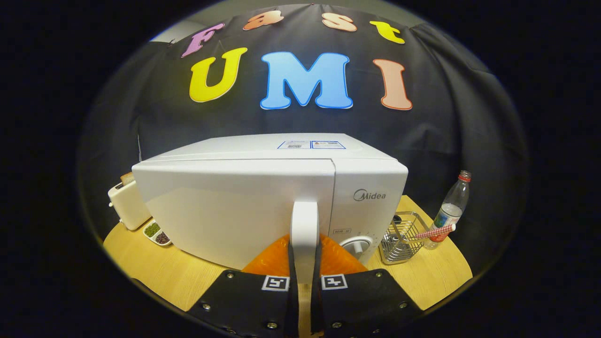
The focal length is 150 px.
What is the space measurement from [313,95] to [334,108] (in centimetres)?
9.4

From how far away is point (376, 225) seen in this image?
5.40 inches

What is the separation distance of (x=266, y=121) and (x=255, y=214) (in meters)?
0.488

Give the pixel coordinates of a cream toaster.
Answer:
(127, 204)

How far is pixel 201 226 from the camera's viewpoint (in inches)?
5.97

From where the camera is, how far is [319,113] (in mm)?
514

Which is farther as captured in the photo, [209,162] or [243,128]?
[243,128]

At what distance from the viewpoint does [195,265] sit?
20.6 centimetres

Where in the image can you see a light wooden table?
(164,272)

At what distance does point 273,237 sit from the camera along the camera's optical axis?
14.5 cm

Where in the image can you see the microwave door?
[235, 211]

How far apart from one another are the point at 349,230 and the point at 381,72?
66.7 centimetres

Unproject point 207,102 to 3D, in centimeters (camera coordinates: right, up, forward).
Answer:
(-41.6, 35.9, 49.0)

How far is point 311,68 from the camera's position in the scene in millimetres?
445

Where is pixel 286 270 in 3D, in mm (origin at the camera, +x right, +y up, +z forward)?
(-12, -72, 82)

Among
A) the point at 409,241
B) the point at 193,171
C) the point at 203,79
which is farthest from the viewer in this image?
the point at 203,79

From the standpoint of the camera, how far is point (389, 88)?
0.446 metres

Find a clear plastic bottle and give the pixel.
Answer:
(451,209)

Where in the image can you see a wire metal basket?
(401, 241)

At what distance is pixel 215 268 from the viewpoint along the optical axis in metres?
0.213

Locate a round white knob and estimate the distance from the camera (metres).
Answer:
(355,245), 0.143 metres

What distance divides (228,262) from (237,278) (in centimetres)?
17.6

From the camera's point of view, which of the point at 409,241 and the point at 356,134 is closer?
the point at 409,241
